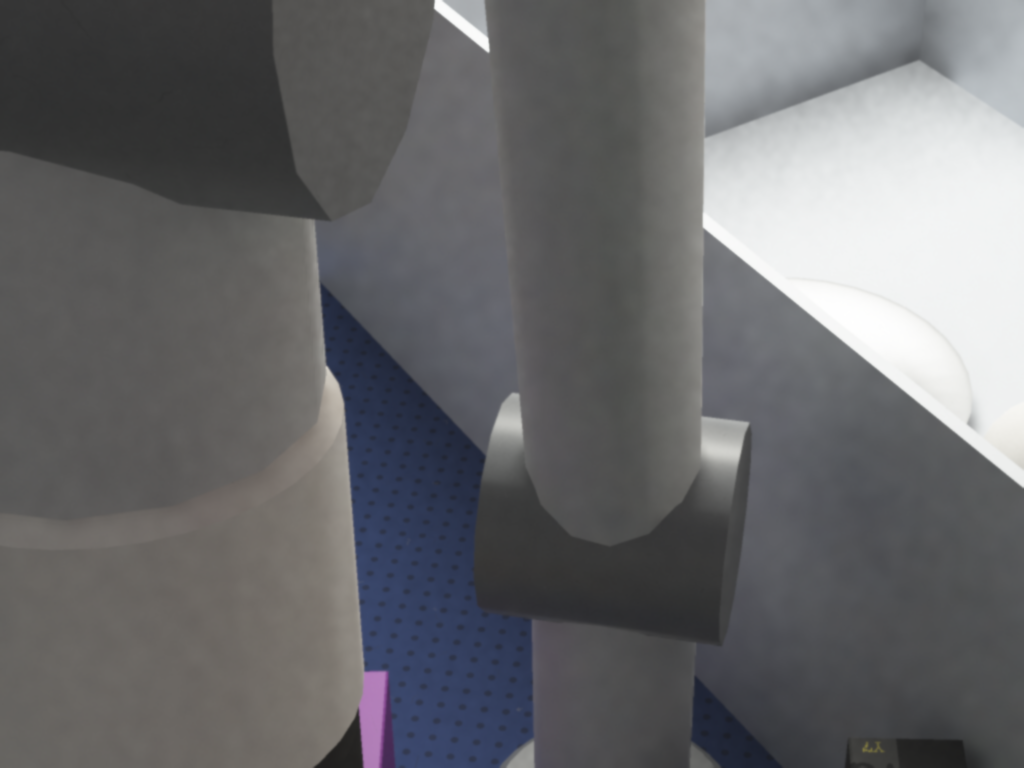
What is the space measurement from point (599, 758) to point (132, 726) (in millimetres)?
499

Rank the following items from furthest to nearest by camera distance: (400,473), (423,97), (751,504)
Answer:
(400,473)
(423,97)
(751,504)

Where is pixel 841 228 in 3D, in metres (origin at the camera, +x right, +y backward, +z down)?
(0.172, -1.158, -0.081)

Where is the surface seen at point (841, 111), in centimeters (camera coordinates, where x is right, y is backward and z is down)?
(18.6, -124.8, -15.4)

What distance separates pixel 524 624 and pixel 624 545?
0.258 metres

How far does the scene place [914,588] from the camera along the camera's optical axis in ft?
2.443

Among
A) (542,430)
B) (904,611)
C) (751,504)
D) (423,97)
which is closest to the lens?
(542,430)

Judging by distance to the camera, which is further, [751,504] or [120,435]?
[751,504]

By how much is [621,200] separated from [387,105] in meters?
0.318

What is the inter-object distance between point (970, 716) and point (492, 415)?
1.057 ft

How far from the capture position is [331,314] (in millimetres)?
1113

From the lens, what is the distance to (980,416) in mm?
1037

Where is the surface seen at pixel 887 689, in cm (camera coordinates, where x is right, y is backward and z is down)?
(13.3, -78.3, 10.8)

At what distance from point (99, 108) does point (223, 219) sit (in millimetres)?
28

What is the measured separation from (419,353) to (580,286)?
0.456 m

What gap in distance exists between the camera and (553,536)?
0.693m

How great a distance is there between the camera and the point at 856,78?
50.00 inches

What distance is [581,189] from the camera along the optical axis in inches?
22.51

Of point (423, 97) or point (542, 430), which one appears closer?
point (542, 430)

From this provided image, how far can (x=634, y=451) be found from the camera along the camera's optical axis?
655 mm

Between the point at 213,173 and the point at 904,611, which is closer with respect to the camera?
the point at 213,173

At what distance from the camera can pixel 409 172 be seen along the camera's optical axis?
3.242 feet

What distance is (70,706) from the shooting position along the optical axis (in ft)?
0.886
